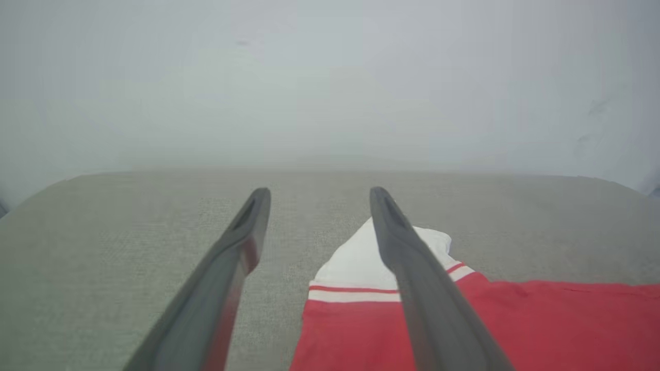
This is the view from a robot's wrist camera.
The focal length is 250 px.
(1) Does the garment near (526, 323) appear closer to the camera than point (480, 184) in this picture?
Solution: Yes.
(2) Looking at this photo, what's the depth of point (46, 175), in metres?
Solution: About 0.541 metres.
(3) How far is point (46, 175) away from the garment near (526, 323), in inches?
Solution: About 34.9 inches.
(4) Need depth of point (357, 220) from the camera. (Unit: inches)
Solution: About 12.7 inches.
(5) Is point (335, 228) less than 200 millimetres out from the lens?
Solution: No.
